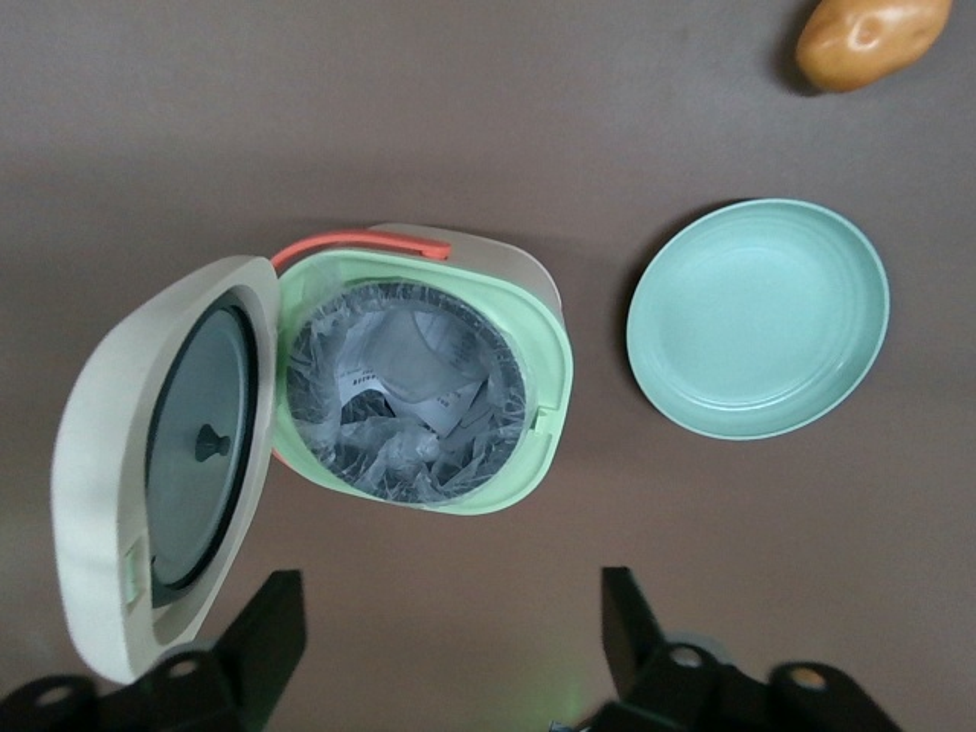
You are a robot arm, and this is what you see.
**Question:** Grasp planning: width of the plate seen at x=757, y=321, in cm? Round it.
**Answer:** Somewhere near 20 centimeters.

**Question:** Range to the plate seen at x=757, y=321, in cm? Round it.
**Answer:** The camera is 48 centimeters from the plate seen at x=757, y=321.

